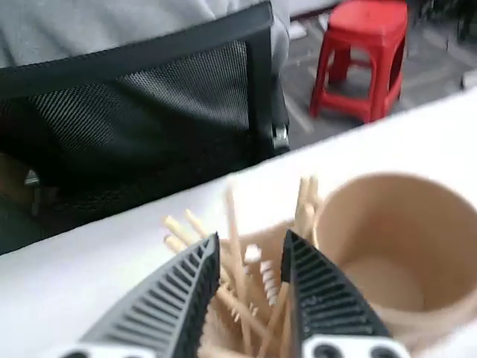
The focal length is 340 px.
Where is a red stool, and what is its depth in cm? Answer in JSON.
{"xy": [371, 26], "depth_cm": 132.4}
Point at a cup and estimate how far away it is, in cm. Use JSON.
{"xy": [419, 277], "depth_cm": 18.5}
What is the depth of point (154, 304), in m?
0.090
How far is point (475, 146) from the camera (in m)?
0.369
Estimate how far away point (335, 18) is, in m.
1.385
